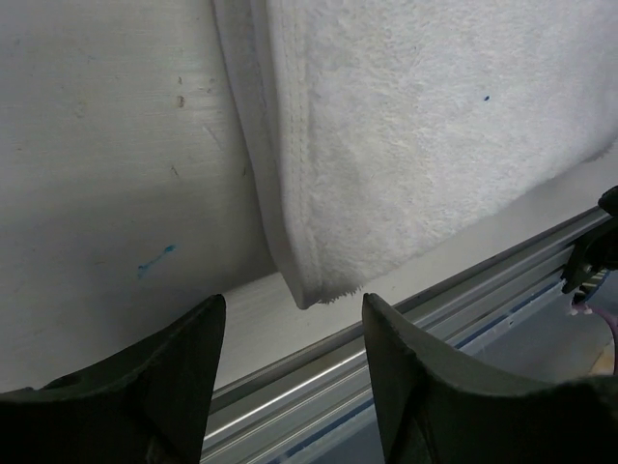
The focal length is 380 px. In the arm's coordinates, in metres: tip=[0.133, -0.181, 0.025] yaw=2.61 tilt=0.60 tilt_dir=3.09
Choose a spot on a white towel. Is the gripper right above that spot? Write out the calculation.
White towel: at (400, 120)
Spot straight below the gripper: (272, 271)
Offset right in the picture ≈ 0.038 m
Offset up in the picture ≈ 0.065 m
Picture right, in the arm's axes = (cos(yaw), sin(yaw)) = (cos(2.61), sin(2.61)) = (-0.862, 0.507)
Picture up, in the arm's axes = (-sin(yaw), cos(yaw)) = (-0.507, -0.862)
Move = offset right · picture right + offset up · picture up = 0.038 · (-0.862, 0.507) + 0.065 · (-0.507, -0.862) = (-0.066, -0.037) m
New position = tip + move = (0.133, -0.181) + (-0.066, -0.037) = (0.067, -0.218) m
Distance to move = √((-0.066)² + (-0.037)²) = 0.076 m
Lined up (within 0.02 m)? 0.076 ≥ 0.02, so no
